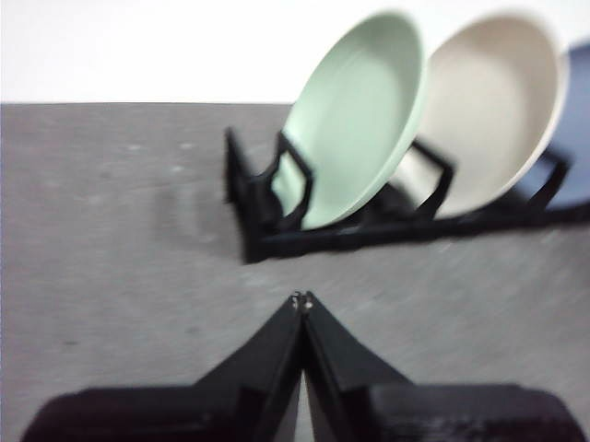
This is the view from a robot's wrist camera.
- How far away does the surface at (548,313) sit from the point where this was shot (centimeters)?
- approximately 33.6 centimeters
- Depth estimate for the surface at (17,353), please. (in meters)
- approximately 0.255 meters
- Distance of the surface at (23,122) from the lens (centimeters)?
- approximately 56.6 centimeters
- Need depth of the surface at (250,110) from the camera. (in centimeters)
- approximately 72.4 centimeters
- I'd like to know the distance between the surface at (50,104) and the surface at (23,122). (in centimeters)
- approximately 8.7 centimeters
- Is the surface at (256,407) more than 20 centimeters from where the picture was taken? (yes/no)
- no
